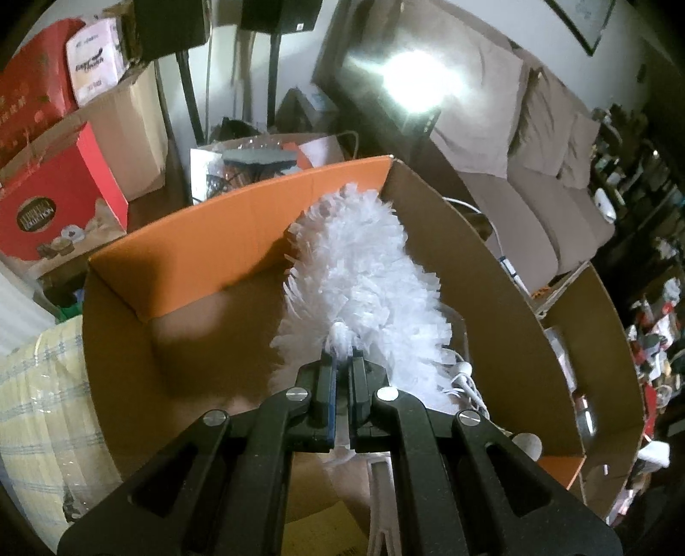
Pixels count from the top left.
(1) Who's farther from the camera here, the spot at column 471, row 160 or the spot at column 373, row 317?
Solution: the spot at column 471, row 160
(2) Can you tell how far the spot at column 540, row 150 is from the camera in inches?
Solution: about 32.9 inches
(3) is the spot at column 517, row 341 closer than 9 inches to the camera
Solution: yes
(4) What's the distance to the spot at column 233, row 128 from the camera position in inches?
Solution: about 24.8 inches
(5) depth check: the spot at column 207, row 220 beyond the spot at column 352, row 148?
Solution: no
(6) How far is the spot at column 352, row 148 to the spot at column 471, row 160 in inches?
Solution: about 15.6 inches
